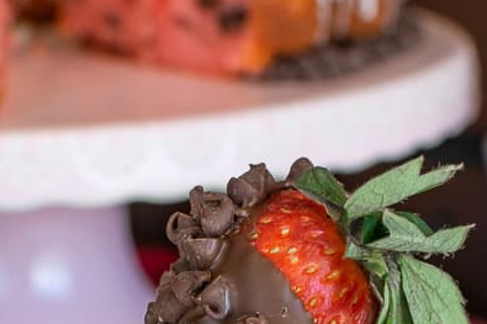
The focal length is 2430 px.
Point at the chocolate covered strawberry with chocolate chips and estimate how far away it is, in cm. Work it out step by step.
Position in the image: (307, 291)
Edges: (147, 318), (460, 247)
Size in pixels = √((460 − 147)² + (318 − 247)²) = 321 px
Physical size ≈ 5.6 cm
Depth = focal length × physical size ÷ size in pixels = 2430 × 5.6 ÷ 321 = 42.4 cm
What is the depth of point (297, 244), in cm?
42.5
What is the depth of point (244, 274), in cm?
42.5
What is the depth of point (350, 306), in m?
0.43
